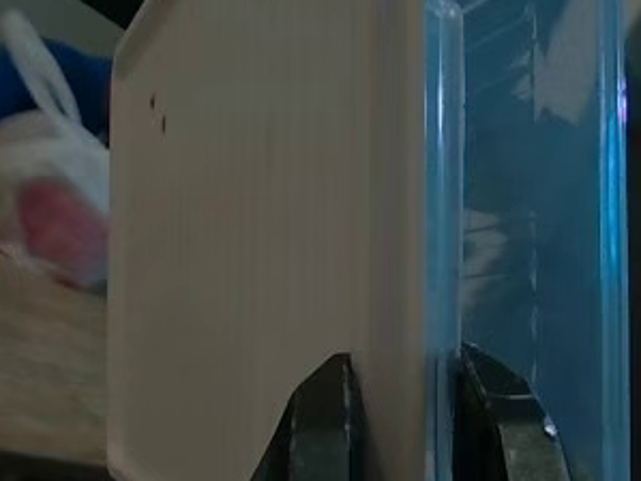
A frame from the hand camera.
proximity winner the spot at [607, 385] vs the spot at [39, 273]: spot at [607, 385]
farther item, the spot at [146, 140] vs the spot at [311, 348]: spot at [146, 140]
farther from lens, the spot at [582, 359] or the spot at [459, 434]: spot at [582, 359]
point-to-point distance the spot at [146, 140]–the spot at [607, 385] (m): 0.146
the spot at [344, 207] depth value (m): 0.122
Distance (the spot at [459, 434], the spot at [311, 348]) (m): 0.040
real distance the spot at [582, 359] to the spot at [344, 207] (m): 0.055
